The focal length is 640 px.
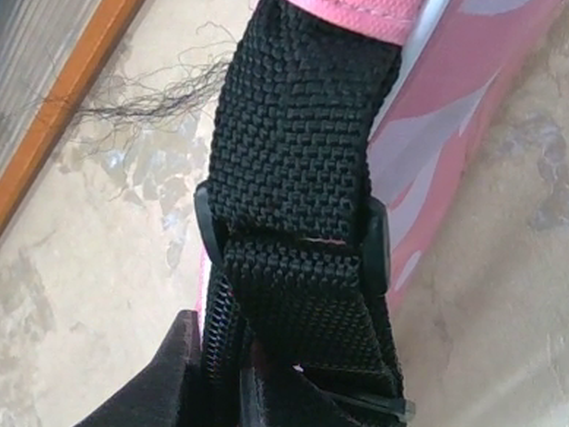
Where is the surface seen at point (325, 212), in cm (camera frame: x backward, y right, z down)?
(-9.3, 0.6, 0.0)

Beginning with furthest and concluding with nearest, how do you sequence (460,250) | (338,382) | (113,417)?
(460,250) > (338,382) > (113,417)

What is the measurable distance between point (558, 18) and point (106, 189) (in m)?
0.312

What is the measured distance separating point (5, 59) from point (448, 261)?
0.388 metres

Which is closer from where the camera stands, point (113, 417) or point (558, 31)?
point (113, 417)

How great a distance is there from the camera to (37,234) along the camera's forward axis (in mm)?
518

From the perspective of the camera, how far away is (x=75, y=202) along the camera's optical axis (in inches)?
19.23

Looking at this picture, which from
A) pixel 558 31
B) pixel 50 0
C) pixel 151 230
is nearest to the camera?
pixel 558 31

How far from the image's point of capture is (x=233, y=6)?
394mm

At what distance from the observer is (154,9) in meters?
0.430

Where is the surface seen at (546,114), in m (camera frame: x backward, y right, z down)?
(-0.297, 0.115, -0.043)

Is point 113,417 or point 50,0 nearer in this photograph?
point 113,417

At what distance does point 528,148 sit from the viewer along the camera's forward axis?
301 mm

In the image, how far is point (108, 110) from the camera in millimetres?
461

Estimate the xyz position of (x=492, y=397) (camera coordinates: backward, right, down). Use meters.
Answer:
(-0.314, 0.101, 0.090)

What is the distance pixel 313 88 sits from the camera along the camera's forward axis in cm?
9.2

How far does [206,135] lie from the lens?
40.9 cm

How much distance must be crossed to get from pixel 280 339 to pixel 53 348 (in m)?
0.460

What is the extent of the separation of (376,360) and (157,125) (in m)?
0.352

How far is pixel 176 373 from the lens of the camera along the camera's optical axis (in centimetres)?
10.0

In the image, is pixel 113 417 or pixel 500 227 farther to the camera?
pixel 500 227

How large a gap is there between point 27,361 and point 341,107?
525 mm

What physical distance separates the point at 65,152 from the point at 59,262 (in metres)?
0.089
